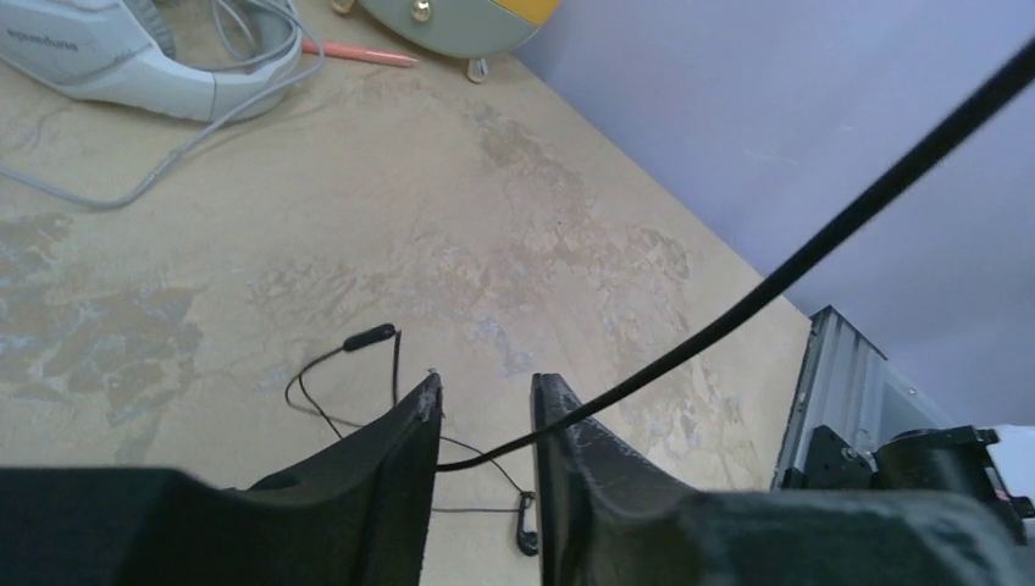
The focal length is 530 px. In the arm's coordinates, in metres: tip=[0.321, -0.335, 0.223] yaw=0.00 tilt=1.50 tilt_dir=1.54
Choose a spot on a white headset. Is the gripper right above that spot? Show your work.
White headset: pixel (92, 45)
Where the gripper would land: (361, 547)
Gap right in the picture ≈ -0.226 m
Gap up in the picture ≈ 0.250 m
Picture right, in the arm's axes = (cos(yaw), sin(yaw)) = (cos(0.00), sin(0.00)) = (1.000, 0.000)
Picture up, in the arm's axes = (-sin(yaw), cos(yaw)) = (0.000, 1.000)
Move = gap right * picture right + gap up * picture up = -0.226 * (1.000, 0.000) + 0.250 * (0.000, 1.000) = (-0.226, 0.250) m
New position = tip + move = (0.321, -0.335) + (-0.226, 0.250) = (0.095, -0.085) m
Distance to move = sqrt((-0.226)^2 + 0.250^2) = 0.337 m
Lined up (within 0.02 m)? 0.337 >= 0.02, so no
